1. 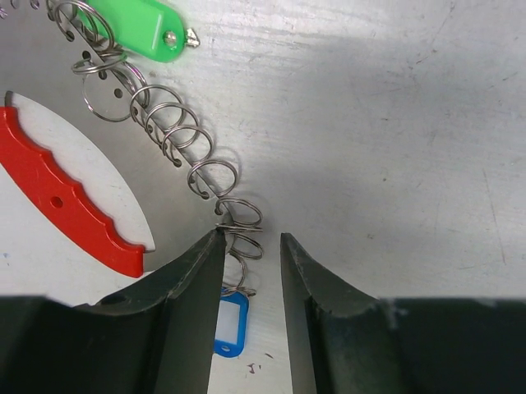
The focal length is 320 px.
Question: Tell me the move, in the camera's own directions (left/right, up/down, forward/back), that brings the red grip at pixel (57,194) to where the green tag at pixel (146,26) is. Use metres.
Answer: right: 0.061, up: 0.068, back: 0.039

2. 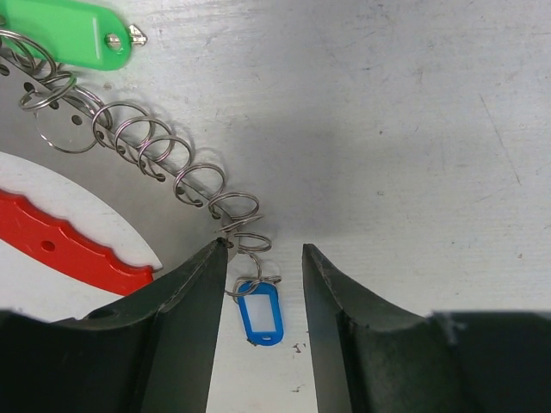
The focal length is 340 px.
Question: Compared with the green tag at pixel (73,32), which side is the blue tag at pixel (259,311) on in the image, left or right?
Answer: right

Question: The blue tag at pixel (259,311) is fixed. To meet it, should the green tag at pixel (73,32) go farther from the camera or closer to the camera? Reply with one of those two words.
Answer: farther

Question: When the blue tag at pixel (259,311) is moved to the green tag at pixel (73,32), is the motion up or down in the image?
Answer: up

